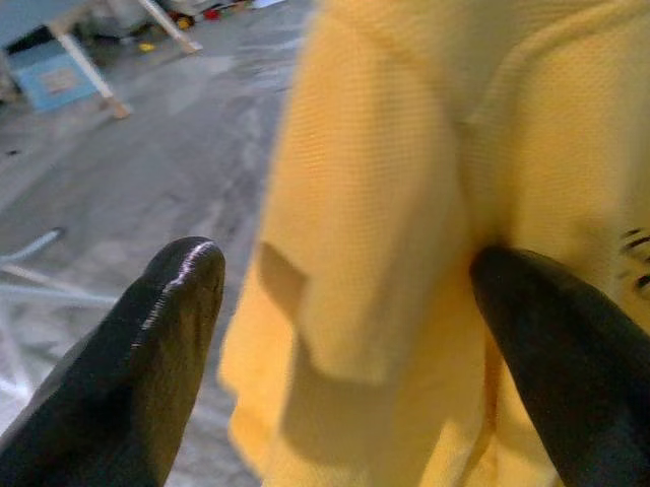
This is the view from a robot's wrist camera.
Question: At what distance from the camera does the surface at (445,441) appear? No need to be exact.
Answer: 12 centimetres

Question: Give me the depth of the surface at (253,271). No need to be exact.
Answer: 11 centimetres

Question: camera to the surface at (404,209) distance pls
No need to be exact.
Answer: 8 centimetres

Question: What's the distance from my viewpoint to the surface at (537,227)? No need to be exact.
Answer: 9 centimetres

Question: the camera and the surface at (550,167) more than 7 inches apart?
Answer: no

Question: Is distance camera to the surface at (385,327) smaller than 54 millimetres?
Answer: no

